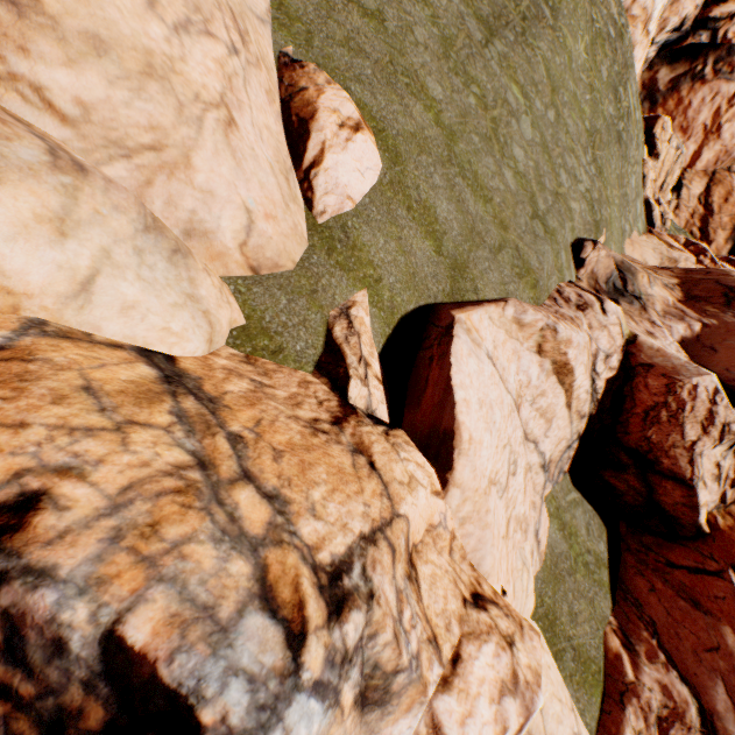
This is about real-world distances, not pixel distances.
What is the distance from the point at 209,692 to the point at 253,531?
103 centimetres

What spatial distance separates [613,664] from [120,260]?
15.1 meters

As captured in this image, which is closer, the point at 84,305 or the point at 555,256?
the point at 84,305

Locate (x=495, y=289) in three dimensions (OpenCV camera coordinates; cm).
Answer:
(375, -229, 1090)

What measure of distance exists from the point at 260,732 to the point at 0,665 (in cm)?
150

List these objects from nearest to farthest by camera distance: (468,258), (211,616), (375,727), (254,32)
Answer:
(211,616) < (375,727) < (254,32) < (468,258)

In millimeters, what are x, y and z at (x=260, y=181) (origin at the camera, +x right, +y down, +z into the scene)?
(-1874, -3264, 6531)

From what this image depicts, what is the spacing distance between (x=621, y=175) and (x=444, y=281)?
819 inches

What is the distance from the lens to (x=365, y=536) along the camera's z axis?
12.5ft

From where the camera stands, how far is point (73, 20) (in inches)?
180

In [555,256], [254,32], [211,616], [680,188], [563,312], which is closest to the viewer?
[211,616]

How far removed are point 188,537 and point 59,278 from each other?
2870mm

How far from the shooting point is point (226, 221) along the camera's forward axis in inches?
240

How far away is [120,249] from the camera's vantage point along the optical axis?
4.26m

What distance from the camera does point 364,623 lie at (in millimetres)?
3134

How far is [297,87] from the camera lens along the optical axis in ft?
27.3

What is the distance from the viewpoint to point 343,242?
25.5ft

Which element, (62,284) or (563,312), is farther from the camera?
(563,312)

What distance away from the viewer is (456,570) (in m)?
5.35

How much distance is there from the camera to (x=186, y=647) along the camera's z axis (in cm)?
215

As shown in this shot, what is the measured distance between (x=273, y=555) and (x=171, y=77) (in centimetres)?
657

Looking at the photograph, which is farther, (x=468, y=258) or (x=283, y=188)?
(x=468, y=258)

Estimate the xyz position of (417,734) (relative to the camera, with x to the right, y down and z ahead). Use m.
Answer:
(0.46, 3.39, 3.44)
